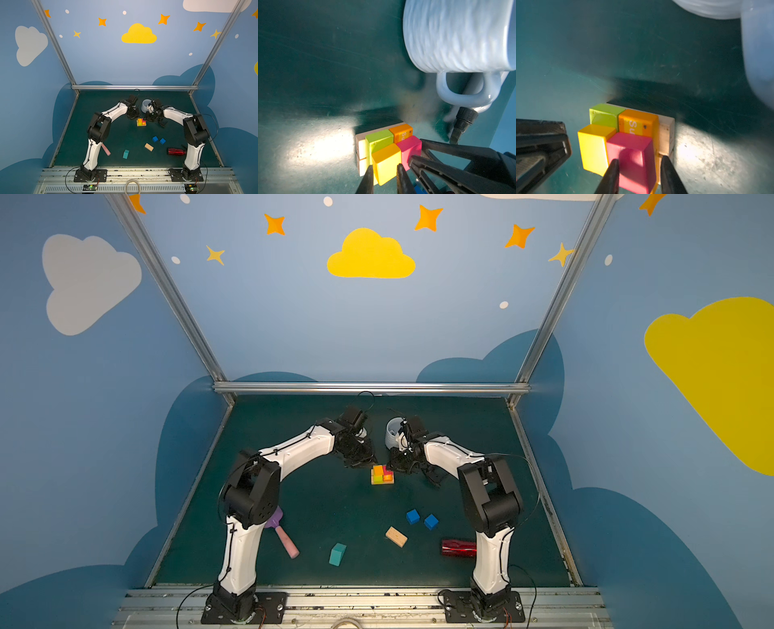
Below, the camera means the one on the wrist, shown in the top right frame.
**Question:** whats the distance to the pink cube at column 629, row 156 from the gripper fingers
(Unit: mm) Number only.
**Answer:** 9

